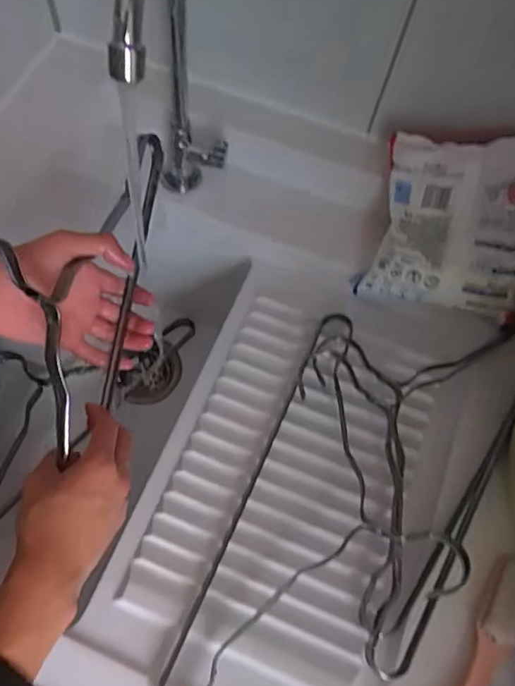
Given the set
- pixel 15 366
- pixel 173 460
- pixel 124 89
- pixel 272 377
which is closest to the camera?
pixel 173 460

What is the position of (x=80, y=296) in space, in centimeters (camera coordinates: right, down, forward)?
(-14.9, -3.9, 44.7)

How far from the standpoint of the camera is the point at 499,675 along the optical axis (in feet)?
1.41

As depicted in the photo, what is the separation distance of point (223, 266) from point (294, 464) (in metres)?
0.27

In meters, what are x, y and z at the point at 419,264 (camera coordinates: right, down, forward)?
(0.156, -0.075, 0.541)

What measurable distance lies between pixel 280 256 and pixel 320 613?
0.37 m

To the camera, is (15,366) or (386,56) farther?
(15,366)

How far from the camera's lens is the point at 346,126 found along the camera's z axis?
60.0 cm

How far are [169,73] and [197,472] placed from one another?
41.2cm

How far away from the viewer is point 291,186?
0.62 metres

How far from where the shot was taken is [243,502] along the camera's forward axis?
1.591ft

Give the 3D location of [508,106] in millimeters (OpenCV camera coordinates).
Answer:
(234, -221, 540)

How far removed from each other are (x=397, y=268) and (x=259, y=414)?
20.0 cm

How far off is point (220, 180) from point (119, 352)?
0.824 ft

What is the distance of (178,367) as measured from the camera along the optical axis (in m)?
0.76

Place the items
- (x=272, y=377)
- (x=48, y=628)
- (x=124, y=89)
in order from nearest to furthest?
(x=48, y=628) < (x=272, y=377) < (x=124, y=89)

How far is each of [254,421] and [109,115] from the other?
0.39m

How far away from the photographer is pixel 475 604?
17.72 inches

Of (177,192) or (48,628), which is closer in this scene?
(48,628)

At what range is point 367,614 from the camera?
0.45 m

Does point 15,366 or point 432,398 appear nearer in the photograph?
point 432,398

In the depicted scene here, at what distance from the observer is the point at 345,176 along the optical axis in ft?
2.01

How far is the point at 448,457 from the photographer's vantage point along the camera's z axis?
1.694ft
